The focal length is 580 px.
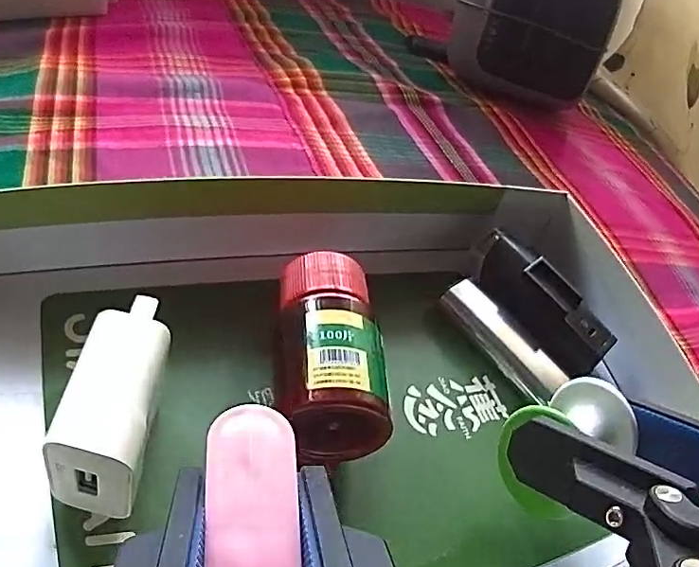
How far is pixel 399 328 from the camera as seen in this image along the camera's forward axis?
0.203m

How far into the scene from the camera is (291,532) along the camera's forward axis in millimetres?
97

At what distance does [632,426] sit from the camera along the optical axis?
152 millimetres

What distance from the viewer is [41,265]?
16.7 centimetres

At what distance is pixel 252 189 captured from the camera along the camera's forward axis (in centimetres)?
18.4

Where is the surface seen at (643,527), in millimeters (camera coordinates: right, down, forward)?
(65, 49, 106)

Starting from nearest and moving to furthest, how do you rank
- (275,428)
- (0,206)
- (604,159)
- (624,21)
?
1. (275,428)
2. (0,206)
3. (604,159)
4. (624,21)

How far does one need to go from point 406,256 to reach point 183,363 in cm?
9.8

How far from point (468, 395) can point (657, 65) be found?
1.898 ft

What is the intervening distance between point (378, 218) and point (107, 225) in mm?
95

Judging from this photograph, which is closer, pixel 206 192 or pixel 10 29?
pixel 206 192

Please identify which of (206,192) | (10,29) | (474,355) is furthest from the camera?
(10,29)

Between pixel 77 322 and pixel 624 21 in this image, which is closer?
pixel 77 322

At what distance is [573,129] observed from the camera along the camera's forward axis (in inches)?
16.38

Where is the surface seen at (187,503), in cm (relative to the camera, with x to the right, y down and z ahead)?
(-2.9, 4.0, 9.8)

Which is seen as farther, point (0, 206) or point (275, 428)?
point (0, 206)

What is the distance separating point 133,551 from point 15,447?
0.069 m

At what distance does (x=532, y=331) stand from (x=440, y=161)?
0.125 meters

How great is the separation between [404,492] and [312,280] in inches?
2.61

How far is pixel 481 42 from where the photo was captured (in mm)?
371

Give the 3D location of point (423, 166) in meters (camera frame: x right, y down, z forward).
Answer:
(0.039, -0.060, 0.293)

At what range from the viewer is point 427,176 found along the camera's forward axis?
0.937ft

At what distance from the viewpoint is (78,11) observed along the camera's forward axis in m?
0.319
